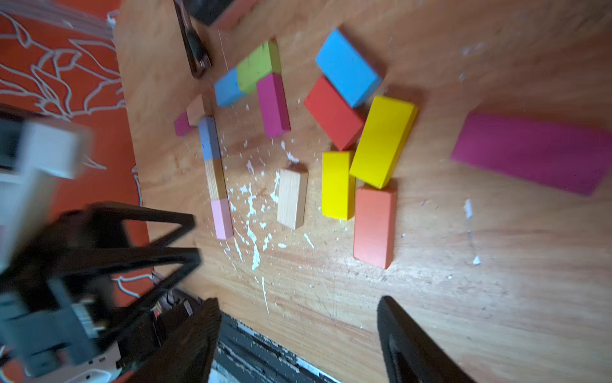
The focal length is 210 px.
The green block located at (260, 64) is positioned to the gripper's left.
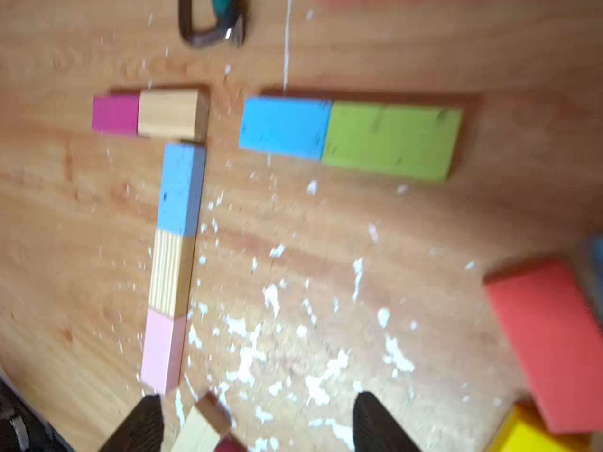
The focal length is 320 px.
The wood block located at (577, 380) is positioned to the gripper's right.
